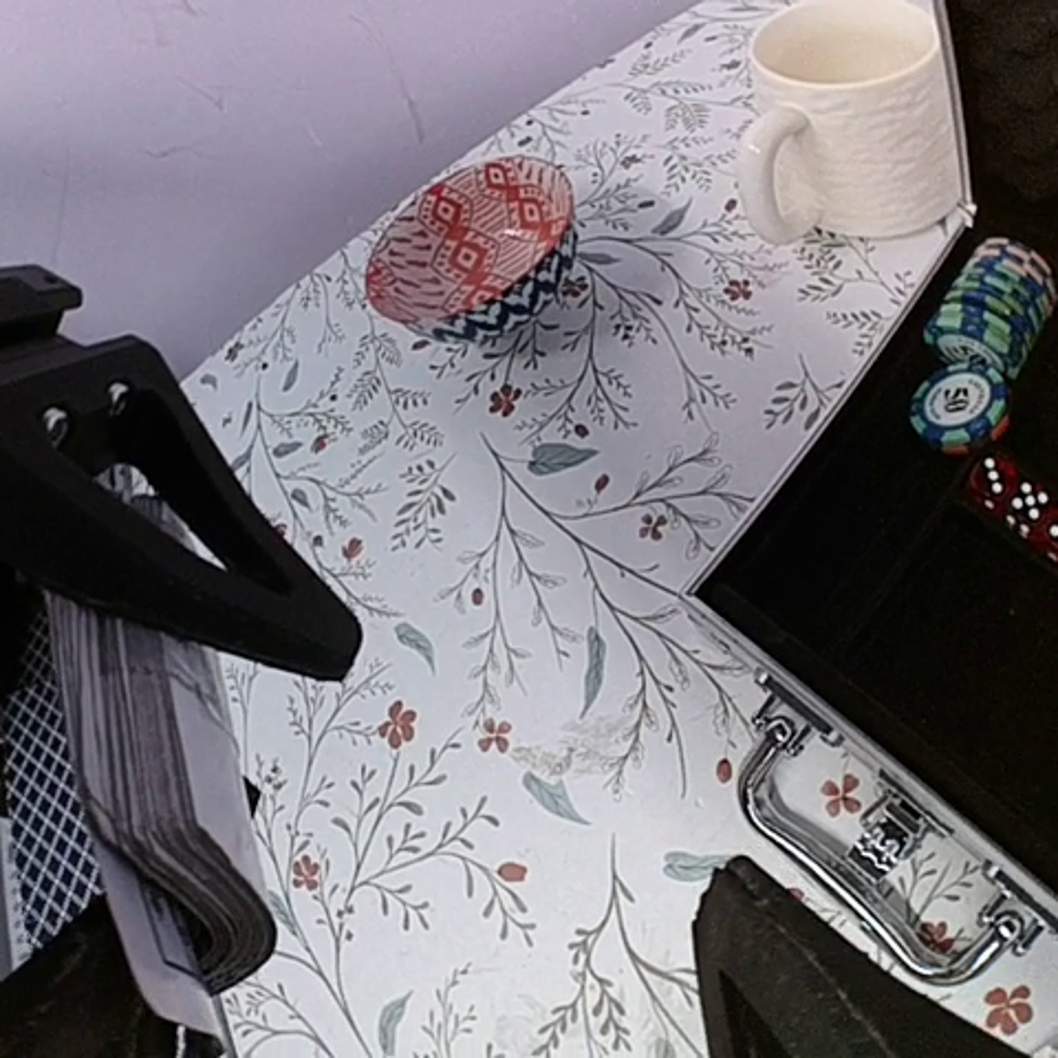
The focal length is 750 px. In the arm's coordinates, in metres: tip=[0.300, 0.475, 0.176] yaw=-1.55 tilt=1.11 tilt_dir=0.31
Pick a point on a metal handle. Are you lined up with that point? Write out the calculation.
Metal handle: at (849, 871)
Going straight down, the gripper lands at: (690, 924)
Gap right in the picture ~ 0.054 m
Gap up in the picture ~ 0.007 m
Picture right, in the arm's axes = (cos(yaw), sin(yaw)) = (cos(-1.55), sin(-1.55)) = (0.021, -1.000)
Picture up, in the arm's axes = (-sin(yaw), cos(yaw)) = (1.000, 0.021)
Move = gap right * picture right + gap up * picture up = 0.054 * (0.021, -1.000) + 0.007 * (1.000, 0.021) = (0.008, -0.054) m
Goal = tip + move = (0.300, 0.475) + (0.008, -0.054) = (0.308, 0.421) m
Length of the move = sqrt(0.008**2 + (-0.054)**2) = 0.055 m
Lined up (within 0.02 m)? 0.055 >= 0.02, so no
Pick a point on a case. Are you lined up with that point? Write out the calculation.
Case: at (913, 633)
Going straight down, the gripper lands at: (690, 924)
Gap right in the picture ~ 0.092 m
Gap up in the picture ~ 0.074 m
Picture right, in the arm's axes = (cos(yaw), sin(yaw)) = (cos(-1.55), sin(-1.55)) = (0.021, -1.000)
Picture up, in the arm's axes = (-sin(yaw), cos(yaw)) = (1.000, 0.021)
Move = gap right * picture right + gap up * picture up = 0.092 * (0.021, -1.000) + 0.074 * (1.000, 0.021) = (0.076, -0.090) m
Goal = tip + move = (0.300, 0.475) + (0.076, -0.090) = (0.376, 0.385) m
Length of the move = sqrt(0.076**2 + (-0.090)**2) = 0.118 m
Lined up (within 0.02 m)? 0.118 >= 0.02, so no
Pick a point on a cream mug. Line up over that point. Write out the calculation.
Cream mug: at (849, 153)
Going straight down, the gripper lands at: (690, 924)
Gap right in the picture ~ 0.145 m
Gap up in the picture ~ 0.261 m
Picture right, in the arm's axes = (cos(yaw), sin(yaw)) = (cos(-1.55), sin(-1.55)) = (0.021, -1.000)
Picture up, in the arm's axes = (-sin(yaw), cos(yaw)) = (1.000, 0.021)
Move = gap right * picture right + gap up * picture up = 0.145 * (0.021, -1.000) + 0.261 * (1.000, 0.021) = (0.264, -0.140) m
Goal = tip + move = (0.300, 0.475) + (0.264, -0.140) = (0.564, 0.335) m
Length of the move = sqrt(0.264**2 + (-0.140)**2) = 0.299 m
Already lined up (within 0.02 m)? 0.299 >= 0.02, so no
